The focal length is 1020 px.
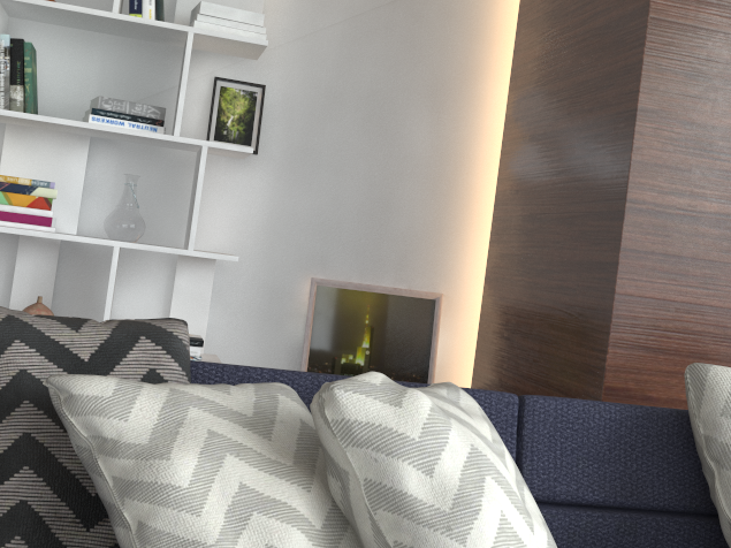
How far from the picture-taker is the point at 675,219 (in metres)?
2.74

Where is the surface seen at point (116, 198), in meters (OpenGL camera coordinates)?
(-0.86, 0.26, -3.54)

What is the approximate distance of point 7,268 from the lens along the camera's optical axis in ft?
11.4

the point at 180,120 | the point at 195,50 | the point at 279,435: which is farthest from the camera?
the point at 195,50

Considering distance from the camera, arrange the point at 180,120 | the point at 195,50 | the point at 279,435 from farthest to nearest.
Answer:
1. the point at 195,50
2. the point at 180,120
3. the point at 279,435

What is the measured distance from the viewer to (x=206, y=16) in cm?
332

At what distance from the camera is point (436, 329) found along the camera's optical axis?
3.79m

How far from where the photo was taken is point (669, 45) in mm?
2711

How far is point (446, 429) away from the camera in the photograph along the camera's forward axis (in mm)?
1311

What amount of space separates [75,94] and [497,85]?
1.54 m

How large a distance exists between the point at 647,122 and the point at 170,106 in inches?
66.6

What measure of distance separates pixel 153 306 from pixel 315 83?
98 cm

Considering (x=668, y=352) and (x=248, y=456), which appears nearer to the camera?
(x=248, y=456)

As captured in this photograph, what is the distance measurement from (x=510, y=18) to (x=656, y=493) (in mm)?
2541

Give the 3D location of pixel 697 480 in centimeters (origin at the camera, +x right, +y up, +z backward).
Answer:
(55, -34, -169)

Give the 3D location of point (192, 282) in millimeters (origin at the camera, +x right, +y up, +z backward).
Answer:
(-602, -28, -3581)

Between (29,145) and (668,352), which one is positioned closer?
(668,352)

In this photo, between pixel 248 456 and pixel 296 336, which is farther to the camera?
pixel 296 336

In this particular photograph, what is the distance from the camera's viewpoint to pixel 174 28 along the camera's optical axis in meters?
3.26

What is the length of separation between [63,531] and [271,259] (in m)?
2.45

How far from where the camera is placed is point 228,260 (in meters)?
3.33

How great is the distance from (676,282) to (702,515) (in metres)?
1.14

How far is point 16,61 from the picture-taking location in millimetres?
3247
